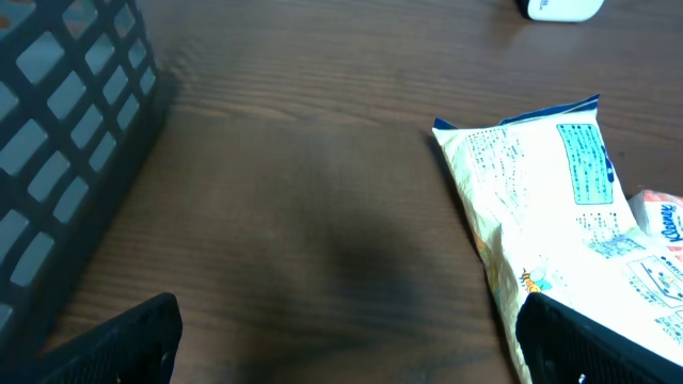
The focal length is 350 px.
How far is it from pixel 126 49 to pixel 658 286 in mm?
354

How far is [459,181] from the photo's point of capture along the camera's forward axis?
23.0 cm

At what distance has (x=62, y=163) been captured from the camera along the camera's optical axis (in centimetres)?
18.3

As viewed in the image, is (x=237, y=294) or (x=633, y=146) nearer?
(x=237, y=294)

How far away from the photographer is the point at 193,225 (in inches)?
9.29

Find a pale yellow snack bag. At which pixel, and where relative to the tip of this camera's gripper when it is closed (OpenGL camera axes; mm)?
(544,203), offset (130, 27, -125)

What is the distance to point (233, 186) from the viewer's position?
256 mm

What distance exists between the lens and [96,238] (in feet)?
0.726

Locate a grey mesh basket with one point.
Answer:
[64, 128]

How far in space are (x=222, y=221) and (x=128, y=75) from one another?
118 millimetres

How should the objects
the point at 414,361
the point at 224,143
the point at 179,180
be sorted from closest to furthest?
1. the point at 414,361
2. the point at 179,180
3. the point at 224,143

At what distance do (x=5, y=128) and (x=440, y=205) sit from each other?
246 millimetres

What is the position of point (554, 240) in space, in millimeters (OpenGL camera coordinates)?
(129, -29, -210)

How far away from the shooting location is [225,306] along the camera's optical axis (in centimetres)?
20.7

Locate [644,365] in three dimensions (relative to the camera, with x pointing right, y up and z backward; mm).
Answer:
(51, -29, -58)

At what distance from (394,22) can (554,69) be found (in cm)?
18.0

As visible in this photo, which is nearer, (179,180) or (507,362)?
(507,362)

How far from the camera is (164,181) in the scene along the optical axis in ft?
0.834

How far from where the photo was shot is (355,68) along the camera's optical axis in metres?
0.344
